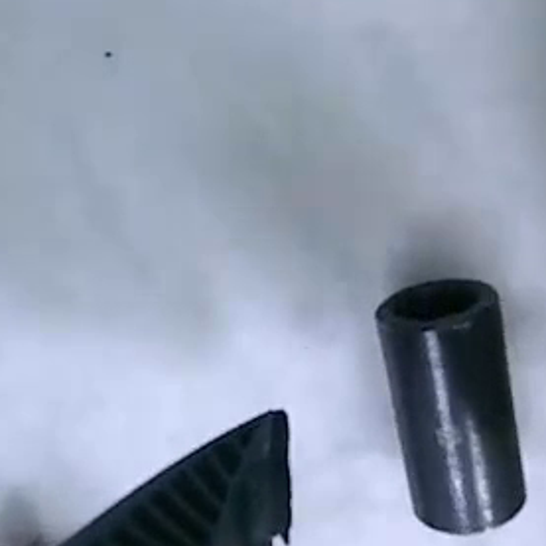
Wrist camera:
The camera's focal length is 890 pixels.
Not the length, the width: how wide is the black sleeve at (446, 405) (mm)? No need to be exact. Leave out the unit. 17
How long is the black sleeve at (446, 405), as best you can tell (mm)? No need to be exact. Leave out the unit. 37
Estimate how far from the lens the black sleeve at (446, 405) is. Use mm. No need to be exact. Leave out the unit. 122
